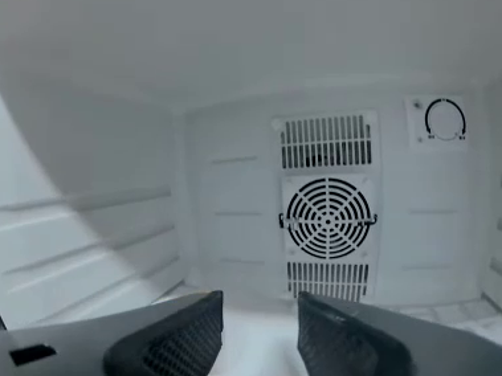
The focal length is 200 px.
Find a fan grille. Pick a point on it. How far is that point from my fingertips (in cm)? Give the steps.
Where the fingertips would meet: pixel (248, 289), depth ≈ 10.7 cm
Fan grille: pixel (329, 213), depth ≈ 18.4 cm
Forward = object depth - fingertip depth = 18.4 - 10.7 = 7.7 cm
Right of the fingertips ≈ 7.2 cm
Down from the fingertips ≈ -3.5 cm
Distance = sqrt(forward^2 + right^2 + down^2) = sqrt(7.7^2 + 7.2^2 + (-3.5)^2) = 11.1 cm
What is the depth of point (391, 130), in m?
0.16
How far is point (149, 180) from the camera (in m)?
0.19
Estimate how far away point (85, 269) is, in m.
0.12
